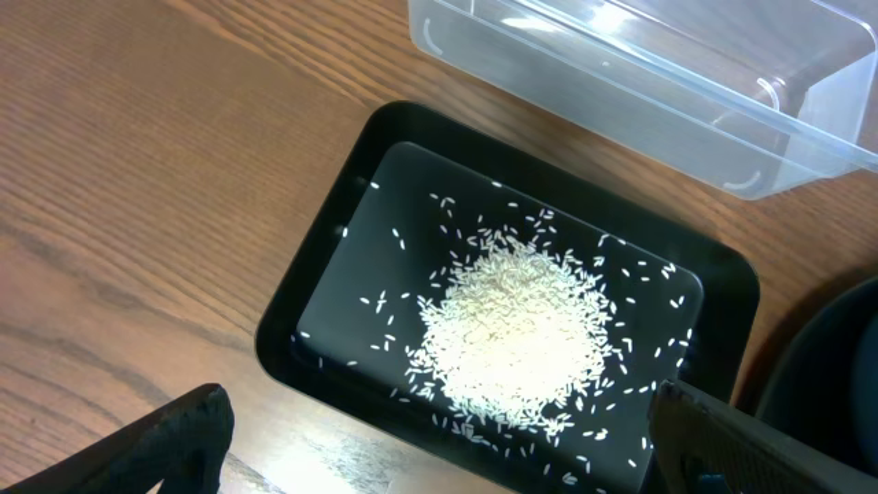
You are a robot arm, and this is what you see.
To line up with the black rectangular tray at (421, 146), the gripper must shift left.
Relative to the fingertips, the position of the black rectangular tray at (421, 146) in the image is higher.
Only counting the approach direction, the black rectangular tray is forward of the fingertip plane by 9.6 inches.
